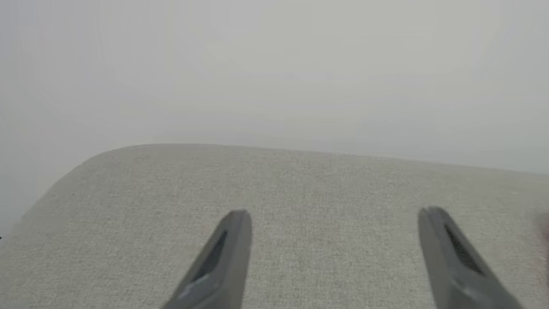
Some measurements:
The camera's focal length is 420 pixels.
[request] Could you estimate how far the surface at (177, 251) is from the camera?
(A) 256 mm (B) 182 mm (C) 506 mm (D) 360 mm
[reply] (D)
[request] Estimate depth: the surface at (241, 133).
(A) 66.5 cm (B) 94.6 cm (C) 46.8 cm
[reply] (A)
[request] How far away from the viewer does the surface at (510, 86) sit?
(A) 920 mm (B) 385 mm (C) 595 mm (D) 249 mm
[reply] (C)
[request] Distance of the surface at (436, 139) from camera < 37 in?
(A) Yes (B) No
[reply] (A)
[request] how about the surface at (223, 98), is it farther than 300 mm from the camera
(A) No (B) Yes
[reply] (B)
